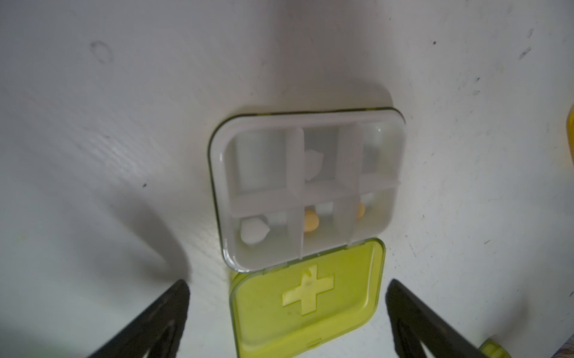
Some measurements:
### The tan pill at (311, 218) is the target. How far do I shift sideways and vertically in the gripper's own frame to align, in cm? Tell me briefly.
Shift 1.4 centimetres right and 2.1 centimetres up.

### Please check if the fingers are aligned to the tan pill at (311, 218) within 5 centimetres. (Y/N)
Y

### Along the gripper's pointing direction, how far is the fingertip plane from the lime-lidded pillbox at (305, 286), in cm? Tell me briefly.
About 2.1 centimetres, forward only.

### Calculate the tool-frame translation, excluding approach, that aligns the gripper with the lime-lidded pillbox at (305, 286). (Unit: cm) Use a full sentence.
It's 1.3 centimetres right and 2.8 centimetres down in the gripper's frame.

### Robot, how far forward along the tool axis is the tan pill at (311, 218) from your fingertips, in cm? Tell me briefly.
Close to 2.3 centimetres.

